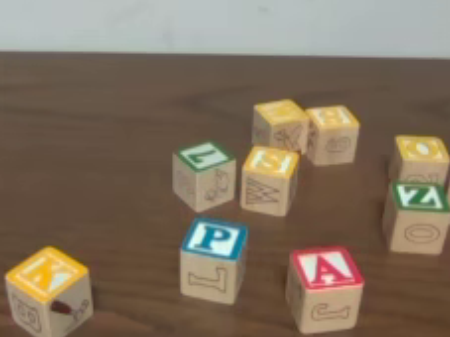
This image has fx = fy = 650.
Hey, how wide's the cube at (211, 252)? Roughly is fine. Answer in a sentence.
Answer: The estimated width of the cube at (211, 252) is 3 cm.
